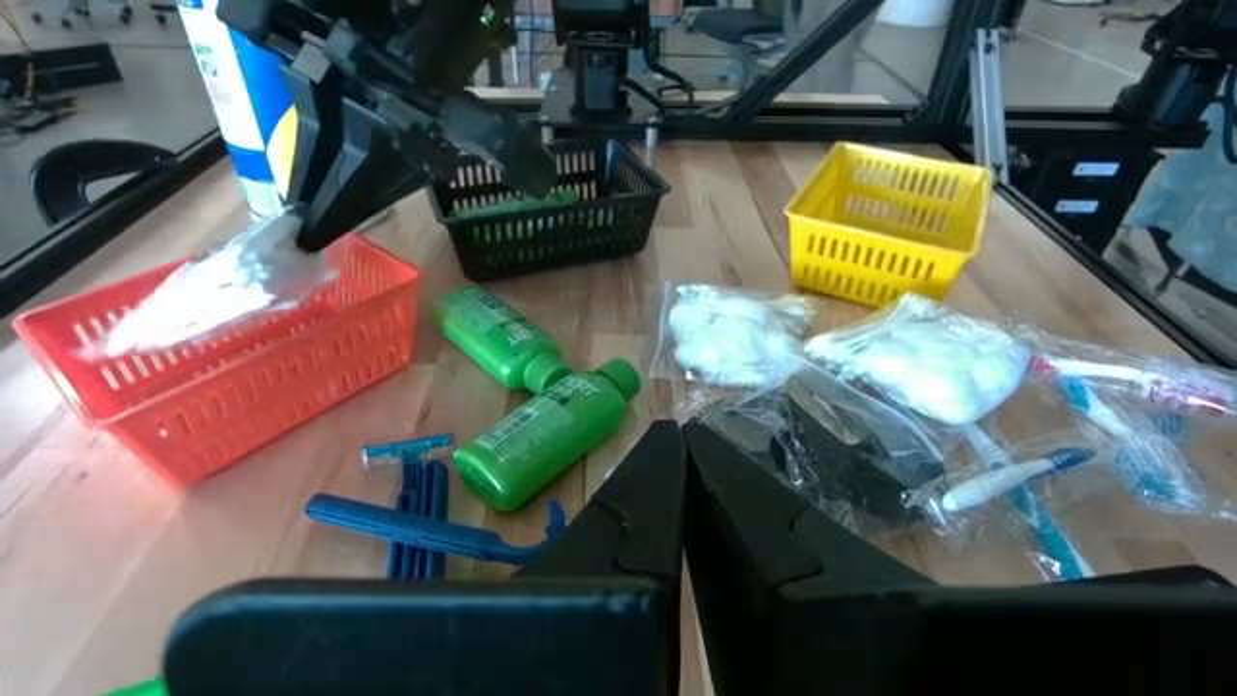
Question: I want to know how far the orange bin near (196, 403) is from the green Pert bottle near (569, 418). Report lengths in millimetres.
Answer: 158 millimeters

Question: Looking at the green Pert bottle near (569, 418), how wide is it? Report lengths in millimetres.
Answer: 36 millimeters

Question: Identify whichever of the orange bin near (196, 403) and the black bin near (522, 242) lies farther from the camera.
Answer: The black bin

